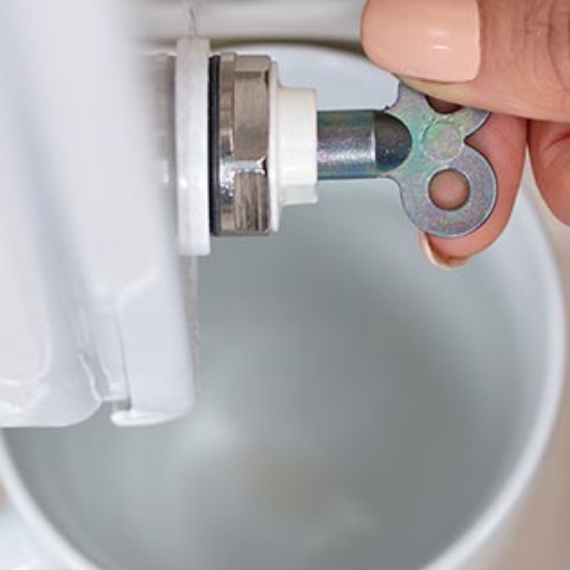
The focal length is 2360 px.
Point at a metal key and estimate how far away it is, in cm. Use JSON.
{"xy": [412, 157], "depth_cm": 34.7}
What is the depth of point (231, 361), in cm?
51.0
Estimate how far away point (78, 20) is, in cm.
25.4
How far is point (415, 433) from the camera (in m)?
0.50
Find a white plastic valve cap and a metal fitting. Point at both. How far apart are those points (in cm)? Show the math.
White plastic valve cap: pixel (296, 145), depth: about 32.8 cm
Metal fitting: pixel (240, 145), depth: about 31.8 cm
Gap in the image plane: about 0.7 cm
Depth gap = 32.8 - 31.8 = 1.0 cm
Straight-line distance = sqrt(gap in the image plane^2 + depth gap^2) = sqrt(0.7^2 + 1.0^2) = 1.2 cm
